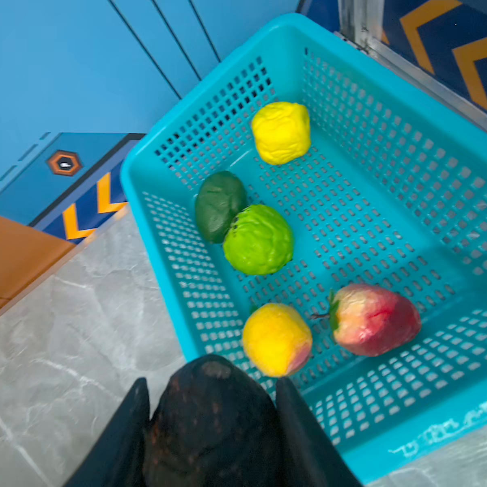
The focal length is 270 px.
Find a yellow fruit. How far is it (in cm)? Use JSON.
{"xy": [281, 132], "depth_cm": 30.5}
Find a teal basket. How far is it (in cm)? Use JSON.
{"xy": [465, 421], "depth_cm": 14.6}
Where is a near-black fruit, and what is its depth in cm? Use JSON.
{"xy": [210, 421], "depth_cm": 6.9}
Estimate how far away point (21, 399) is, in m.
0.451
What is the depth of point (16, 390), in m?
0.463
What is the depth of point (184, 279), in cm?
27.9
